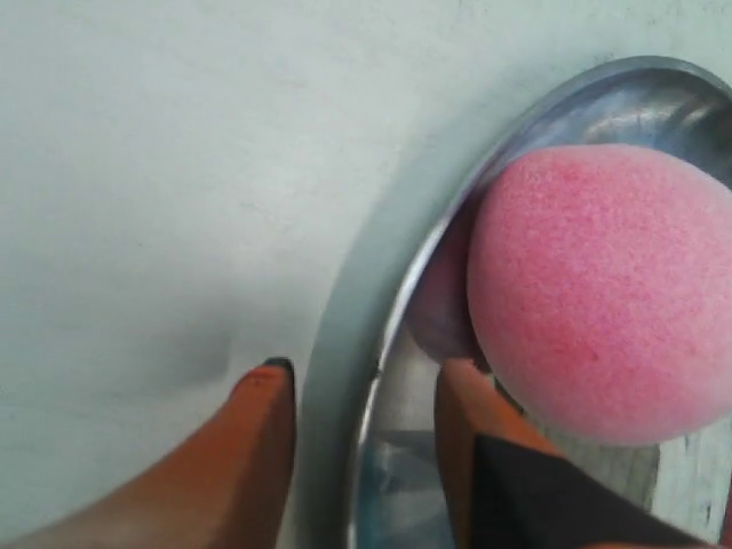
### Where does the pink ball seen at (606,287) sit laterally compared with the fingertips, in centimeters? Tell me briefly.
Approximately 5.2 cm to the right.

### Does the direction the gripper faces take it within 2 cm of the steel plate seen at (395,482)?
No.

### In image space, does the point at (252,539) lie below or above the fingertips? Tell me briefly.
In the picture, the point at (252,539) is below the fingertips.

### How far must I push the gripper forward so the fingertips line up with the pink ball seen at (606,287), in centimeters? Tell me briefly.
1.4 cm along the approach axis.

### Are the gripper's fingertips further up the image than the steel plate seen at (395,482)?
Yes.

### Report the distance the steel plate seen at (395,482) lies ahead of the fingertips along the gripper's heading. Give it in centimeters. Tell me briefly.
1.4 cm ahead.

